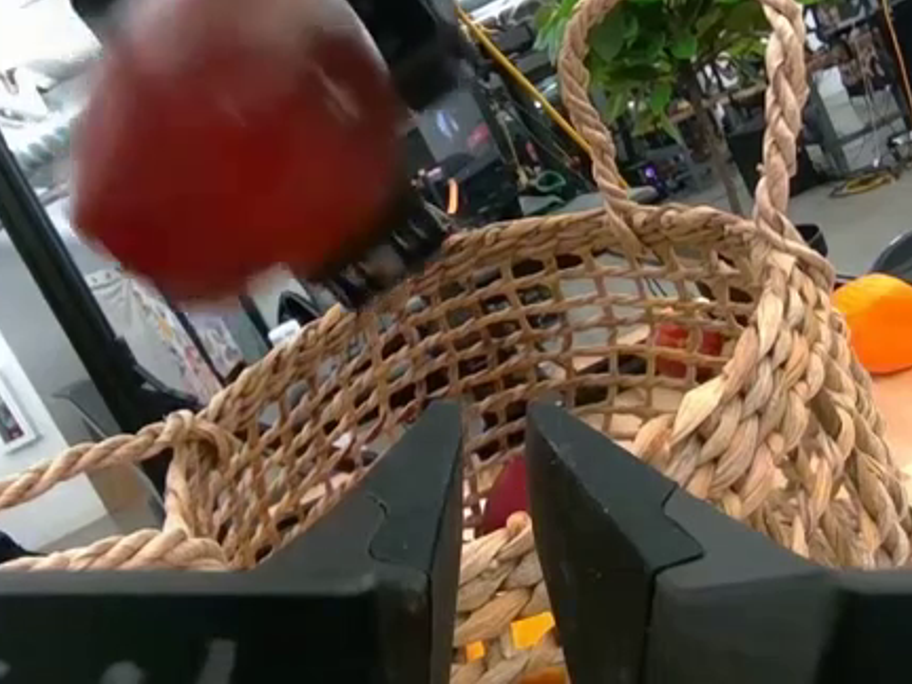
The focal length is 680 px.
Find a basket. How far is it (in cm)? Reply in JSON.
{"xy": [528, 321], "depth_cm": 41.3}
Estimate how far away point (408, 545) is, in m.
0.061
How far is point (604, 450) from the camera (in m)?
0.084
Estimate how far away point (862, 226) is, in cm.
343.6
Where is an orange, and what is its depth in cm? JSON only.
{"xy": [885, 307], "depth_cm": 50.9}
